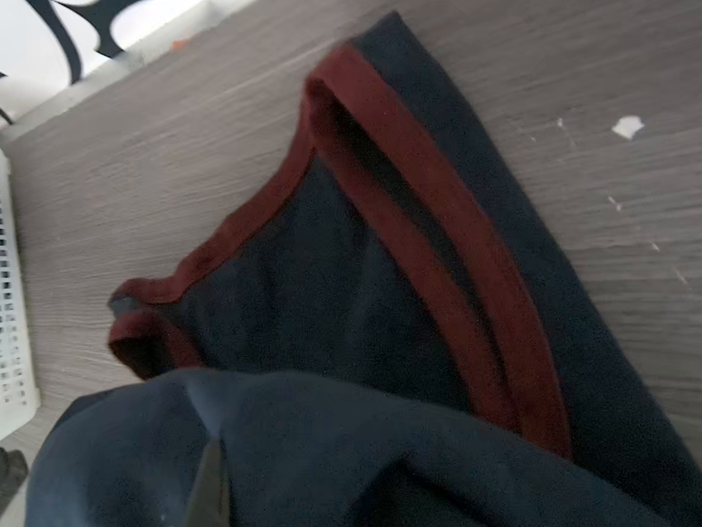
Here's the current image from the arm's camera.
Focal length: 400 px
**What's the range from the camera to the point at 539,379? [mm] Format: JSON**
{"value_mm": 164}

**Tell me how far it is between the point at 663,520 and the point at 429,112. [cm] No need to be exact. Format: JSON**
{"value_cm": 15}

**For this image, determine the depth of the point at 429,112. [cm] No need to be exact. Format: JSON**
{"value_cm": 18}

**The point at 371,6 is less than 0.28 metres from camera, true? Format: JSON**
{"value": true}

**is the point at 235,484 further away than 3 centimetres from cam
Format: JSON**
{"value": true}

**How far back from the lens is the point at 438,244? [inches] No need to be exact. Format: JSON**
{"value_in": 7}

